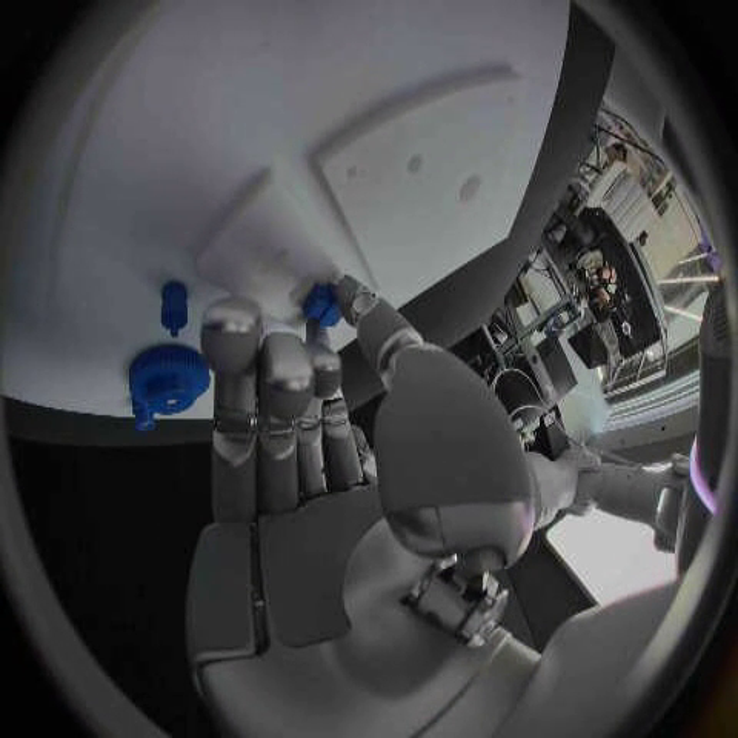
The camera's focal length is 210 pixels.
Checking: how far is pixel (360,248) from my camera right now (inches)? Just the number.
4.5
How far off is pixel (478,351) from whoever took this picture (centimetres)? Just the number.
128.6
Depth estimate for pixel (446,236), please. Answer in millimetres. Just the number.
138
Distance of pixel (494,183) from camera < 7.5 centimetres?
nope
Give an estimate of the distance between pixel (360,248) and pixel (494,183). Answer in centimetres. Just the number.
10.3
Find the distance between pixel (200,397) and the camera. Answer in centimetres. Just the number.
16.2
